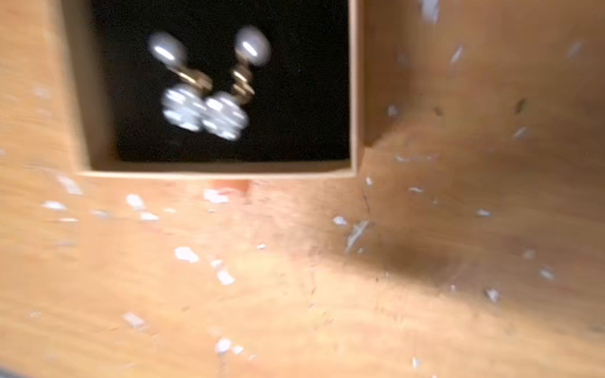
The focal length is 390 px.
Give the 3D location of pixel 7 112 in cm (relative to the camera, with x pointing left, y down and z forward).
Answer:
(12.7, -3.1, 16.0)

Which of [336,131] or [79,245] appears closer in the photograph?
[336,131]

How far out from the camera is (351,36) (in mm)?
101

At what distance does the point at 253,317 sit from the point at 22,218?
118 millimetres

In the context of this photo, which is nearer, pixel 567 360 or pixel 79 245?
pixel 567 360

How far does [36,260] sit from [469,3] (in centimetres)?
20.3

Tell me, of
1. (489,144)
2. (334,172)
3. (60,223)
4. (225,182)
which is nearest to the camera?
(334,172)

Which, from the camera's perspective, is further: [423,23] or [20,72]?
[20,72]

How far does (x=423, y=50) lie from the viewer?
0.122 meters

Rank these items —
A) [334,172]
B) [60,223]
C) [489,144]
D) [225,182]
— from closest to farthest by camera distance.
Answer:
[334,172]
[489,144]
[225,182]
[60,223]

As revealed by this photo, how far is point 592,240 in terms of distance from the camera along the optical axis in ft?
0.409

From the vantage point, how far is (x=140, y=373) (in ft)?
0.590

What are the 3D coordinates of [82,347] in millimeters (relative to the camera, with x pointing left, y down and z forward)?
(110, 74, 184)

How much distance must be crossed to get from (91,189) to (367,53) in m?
0.123

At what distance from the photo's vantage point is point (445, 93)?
0.124 metres

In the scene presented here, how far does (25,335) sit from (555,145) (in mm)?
246

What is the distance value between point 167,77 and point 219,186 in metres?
0.044

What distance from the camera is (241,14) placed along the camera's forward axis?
110 millimetres

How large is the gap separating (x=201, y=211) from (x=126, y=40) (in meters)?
0.063

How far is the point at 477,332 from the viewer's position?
140mm

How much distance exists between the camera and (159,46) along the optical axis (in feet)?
0.380

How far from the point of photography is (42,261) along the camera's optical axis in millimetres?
177

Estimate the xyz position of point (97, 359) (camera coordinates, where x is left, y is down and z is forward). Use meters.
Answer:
(0.102, 0.079, 0.184)
